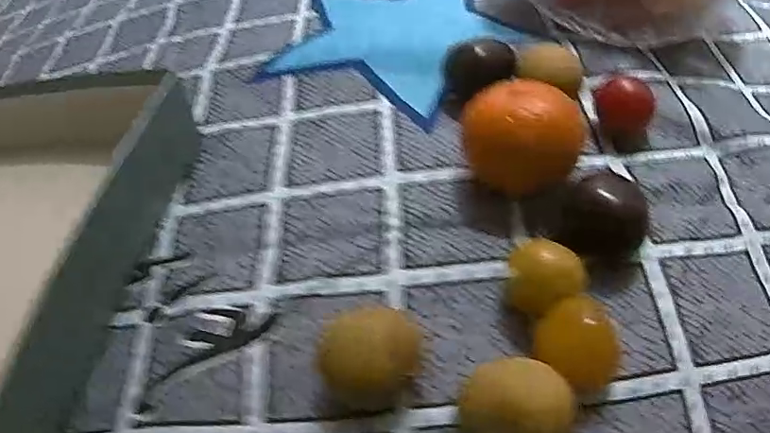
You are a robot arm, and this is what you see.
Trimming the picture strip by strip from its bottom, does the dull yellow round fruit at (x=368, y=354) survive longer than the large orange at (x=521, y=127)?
no
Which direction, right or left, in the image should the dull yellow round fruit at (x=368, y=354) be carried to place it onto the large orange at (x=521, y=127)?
right
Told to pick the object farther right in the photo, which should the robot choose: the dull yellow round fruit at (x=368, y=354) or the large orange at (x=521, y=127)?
the large orange
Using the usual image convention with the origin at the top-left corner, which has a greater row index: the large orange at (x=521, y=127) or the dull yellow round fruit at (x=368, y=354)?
the dull yellow round fruit
